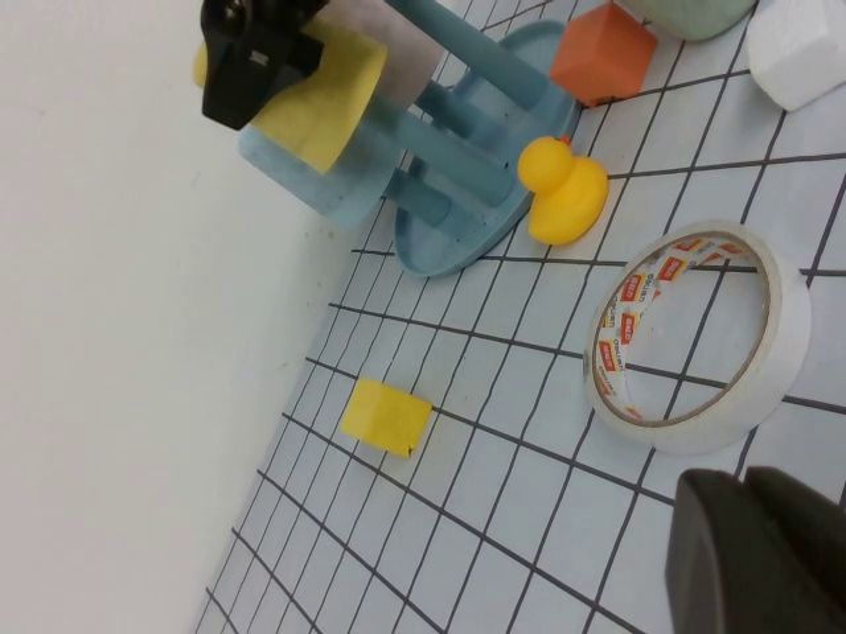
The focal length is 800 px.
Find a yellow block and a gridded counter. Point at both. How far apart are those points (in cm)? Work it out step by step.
Yellow block: pixel (385, 415), depth ≈ 46.0 cm
Gridded counter: pixel (438, 527), depth ≈ 42.2 cm
Difference in the image plane ≈ 6.2 cm
Depth difference = 46.0 − 42.2 = 3.8 cm
Total distance = √(difference in the image plane² + depth difference²) = √(6.2² + 3.8²) = 7.3 cm
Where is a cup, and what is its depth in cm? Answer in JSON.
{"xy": [317, 91], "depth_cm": 40.7}
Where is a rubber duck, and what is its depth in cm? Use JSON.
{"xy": [561, 190], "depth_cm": 41.3}
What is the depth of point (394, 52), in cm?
51.8
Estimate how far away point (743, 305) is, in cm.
31.7
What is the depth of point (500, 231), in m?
0.48
